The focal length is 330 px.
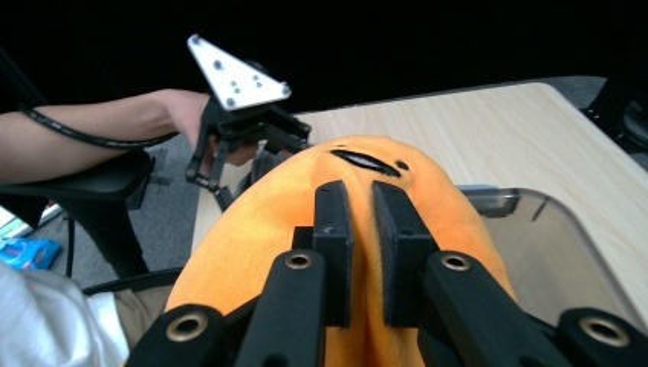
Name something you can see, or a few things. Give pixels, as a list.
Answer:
- orange plush toy (306, 207)

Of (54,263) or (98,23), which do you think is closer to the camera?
(98,23)

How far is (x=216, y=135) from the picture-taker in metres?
0.339

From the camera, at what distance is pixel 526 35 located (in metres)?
1.206

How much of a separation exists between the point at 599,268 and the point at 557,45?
1.382 metres

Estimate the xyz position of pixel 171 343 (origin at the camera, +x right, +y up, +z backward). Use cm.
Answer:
(-2.4, -2.5, -5.2)

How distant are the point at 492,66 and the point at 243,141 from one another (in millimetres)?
1248

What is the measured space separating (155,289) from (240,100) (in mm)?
346

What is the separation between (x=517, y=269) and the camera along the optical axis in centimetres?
30.8

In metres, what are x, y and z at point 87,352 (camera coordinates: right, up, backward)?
(-0.269, -0.192, -0.375)

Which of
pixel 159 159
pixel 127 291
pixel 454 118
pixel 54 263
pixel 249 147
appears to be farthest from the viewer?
pixel 159 159

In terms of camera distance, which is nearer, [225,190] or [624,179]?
[225,190]

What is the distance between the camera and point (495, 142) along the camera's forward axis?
49.5 centimetres

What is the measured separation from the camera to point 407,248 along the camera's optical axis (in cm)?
7.3

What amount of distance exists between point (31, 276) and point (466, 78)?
1.378 metres

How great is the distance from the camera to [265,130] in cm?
34.8

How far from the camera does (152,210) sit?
1327 millimetres

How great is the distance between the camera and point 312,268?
0.065 m
